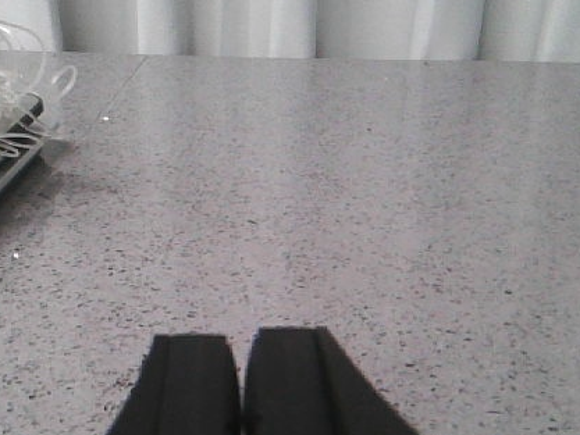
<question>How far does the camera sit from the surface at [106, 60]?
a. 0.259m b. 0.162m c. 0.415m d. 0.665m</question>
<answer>d</answer>
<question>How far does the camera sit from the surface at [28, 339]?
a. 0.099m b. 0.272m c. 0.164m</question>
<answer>b</answer>
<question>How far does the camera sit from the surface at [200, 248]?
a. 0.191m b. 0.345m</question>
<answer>b</answer>
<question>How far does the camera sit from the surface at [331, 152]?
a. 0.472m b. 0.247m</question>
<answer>a</answer>
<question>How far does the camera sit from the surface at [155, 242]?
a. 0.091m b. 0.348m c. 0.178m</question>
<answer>b</answer>
